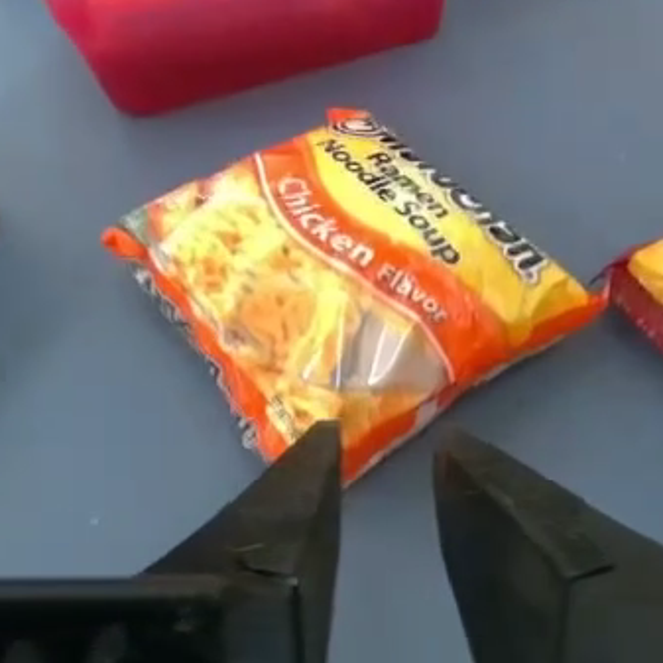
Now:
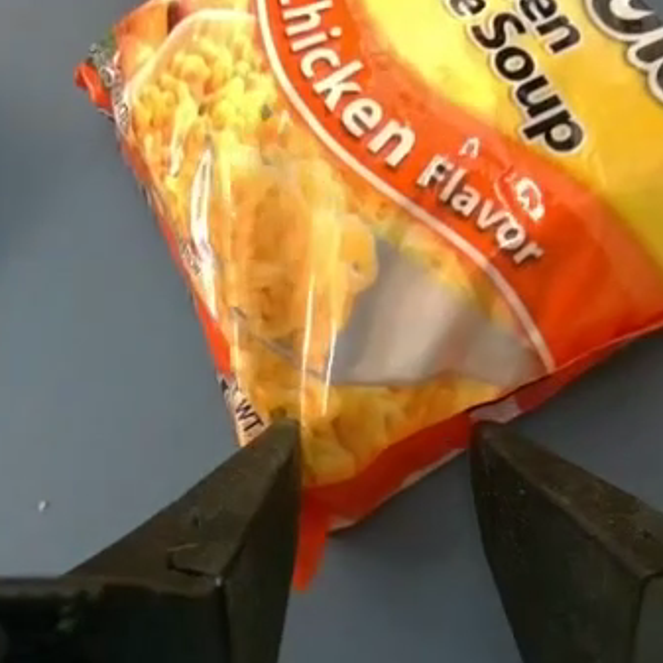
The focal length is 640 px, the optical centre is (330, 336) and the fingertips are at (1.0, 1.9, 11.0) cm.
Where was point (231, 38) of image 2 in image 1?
[249, 211]
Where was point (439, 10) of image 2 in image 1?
[373, 198]
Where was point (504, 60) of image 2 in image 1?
[413, 220]
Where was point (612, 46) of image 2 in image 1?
[465, 217]
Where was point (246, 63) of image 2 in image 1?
[265, 224]
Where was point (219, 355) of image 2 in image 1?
[241, 397]
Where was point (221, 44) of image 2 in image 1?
[242, 215]
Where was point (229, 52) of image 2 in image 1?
[249, 219]
